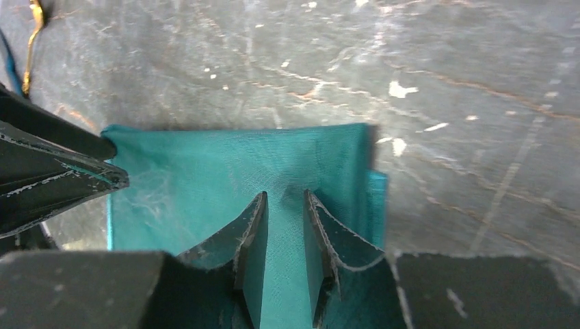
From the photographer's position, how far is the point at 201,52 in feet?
0.644

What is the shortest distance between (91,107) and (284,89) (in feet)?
0.720

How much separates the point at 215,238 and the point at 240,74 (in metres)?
0.119

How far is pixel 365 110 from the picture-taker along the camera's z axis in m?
0.140

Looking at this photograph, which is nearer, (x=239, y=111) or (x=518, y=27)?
(x=518, y=27)

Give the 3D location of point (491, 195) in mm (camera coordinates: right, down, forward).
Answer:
(80, 12, 115)

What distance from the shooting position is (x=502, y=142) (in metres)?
0.112

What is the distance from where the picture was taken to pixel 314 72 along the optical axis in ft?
0.502

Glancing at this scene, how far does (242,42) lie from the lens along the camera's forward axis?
0.582 feet

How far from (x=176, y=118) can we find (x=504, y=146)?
0.194m

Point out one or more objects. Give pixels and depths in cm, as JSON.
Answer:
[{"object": "gold spoon", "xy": [30, 41], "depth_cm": 34.8}, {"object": "napkin", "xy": [226, 172], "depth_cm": 18.6}]

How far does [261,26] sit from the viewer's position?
169 millimetres

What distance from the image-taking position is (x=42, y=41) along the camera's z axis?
1.084 feet

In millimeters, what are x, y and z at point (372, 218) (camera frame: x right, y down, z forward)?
(39, 25, 139)

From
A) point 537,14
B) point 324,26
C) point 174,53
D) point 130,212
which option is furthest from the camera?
point 130,212

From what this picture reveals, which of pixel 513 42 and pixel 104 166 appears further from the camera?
pixel 104 166

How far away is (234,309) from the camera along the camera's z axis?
6.2 centimetres

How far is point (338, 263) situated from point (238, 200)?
126 mm
